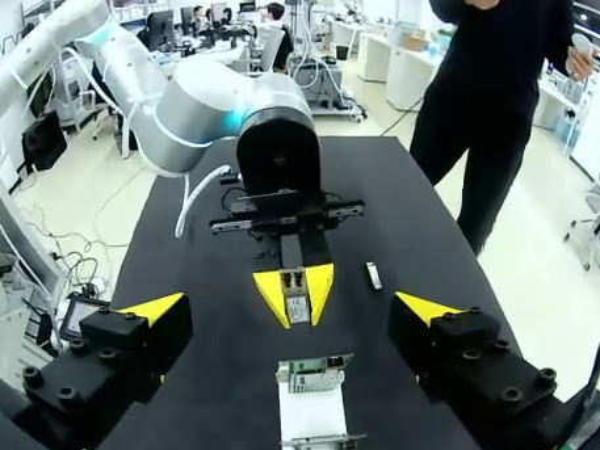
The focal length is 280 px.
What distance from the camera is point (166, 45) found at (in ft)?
6.520

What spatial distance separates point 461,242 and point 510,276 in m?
1.274

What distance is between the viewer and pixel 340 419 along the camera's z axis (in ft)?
0.942

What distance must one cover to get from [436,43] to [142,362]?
371.8cm

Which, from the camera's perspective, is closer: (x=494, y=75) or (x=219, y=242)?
(x=219, y=242)

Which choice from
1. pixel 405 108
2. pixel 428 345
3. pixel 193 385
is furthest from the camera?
pixel 405 108

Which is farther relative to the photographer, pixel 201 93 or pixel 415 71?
pixel 415 71

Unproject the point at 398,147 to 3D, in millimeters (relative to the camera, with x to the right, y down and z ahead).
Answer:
(279, -216, 730)

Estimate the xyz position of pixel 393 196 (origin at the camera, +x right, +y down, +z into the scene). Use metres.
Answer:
(0.204, -0.061, 0.585)

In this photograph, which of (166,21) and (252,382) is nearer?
(252,382)

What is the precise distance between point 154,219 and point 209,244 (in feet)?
0.502

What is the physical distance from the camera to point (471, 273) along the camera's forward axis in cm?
43.6

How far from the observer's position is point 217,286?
0.430 meters

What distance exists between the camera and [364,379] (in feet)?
1.074

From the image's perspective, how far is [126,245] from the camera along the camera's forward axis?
4.670 feet

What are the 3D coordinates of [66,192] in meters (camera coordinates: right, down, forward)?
(-2.035, -0.231, 1.773)

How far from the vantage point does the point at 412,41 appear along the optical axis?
7.718 feet

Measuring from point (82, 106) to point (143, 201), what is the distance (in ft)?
5.996

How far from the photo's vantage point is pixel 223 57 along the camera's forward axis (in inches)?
69.32

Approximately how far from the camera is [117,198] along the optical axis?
1.719 meters

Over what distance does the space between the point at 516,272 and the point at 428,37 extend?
2909 mm

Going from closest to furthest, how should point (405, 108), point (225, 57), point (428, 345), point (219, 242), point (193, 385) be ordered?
point (428, 345)
point (193, 385)
point (219, 242)
point (225, 57)
point (405, 108)

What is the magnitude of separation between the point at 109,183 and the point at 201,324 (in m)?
2.071
